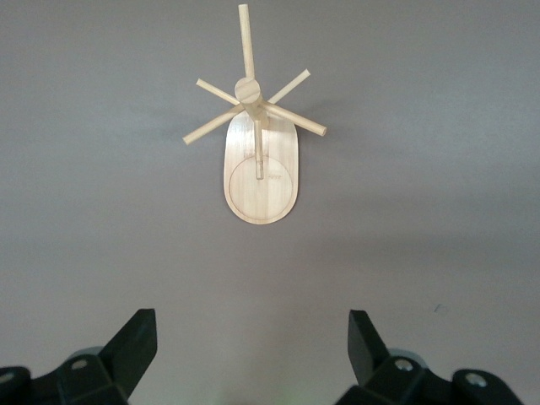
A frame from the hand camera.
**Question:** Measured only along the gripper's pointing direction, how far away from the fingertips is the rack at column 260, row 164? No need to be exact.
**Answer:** Looks like 28 centimetres.

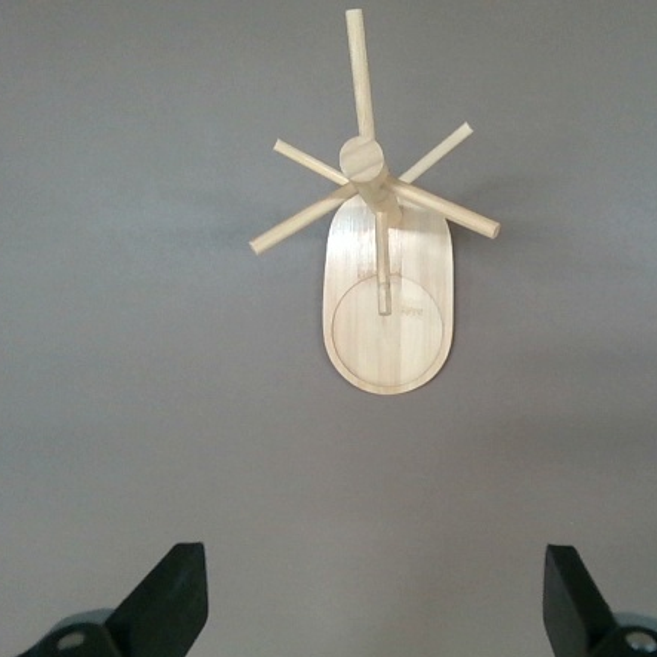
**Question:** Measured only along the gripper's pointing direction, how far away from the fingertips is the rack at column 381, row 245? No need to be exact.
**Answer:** Looks like 30 centimetres.

